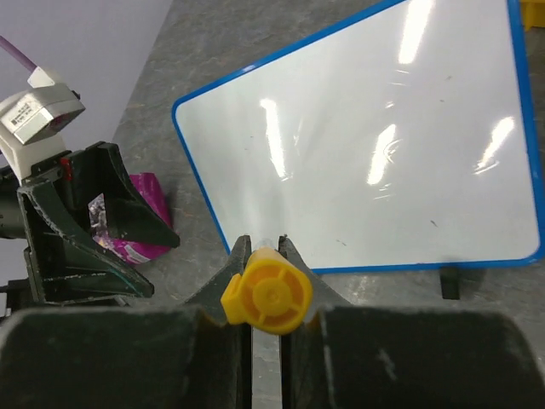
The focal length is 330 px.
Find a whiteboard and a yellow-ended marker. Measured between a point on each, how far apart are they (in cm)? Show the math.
Whiteboard: at (375, 142), depth ≈ 26.5 cm
Yellow-ended marker: at (269, 297), depth ≈ 6.7 cm
Gap in the image plane ≈ 10.8 cm
Depth gap = 26.5 - 6.7 = 19.8 cm
Straight-line distance = √(gap in the image plane² + depth gap²) = √(10.8² + 19.8²) = 22.6 cm
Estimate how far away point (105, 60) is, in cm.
72.6
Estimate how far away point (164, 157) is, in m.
0.593
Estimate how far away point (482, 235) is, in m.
0.254
